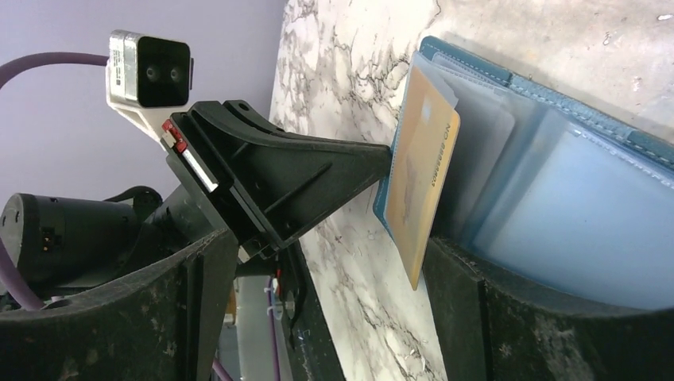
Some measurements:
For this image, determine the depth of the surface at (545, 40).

Close to 11.4 centimetres.

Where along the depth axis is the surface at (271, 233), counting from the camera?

About 20.2 centimetres from the camera.

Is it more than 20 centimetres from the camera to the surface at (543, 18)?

No.

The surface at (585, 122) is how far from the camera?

Looks like 9.8 centimetres.

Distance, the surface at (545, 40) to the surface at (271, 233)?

Just about 15.8 centimetres.

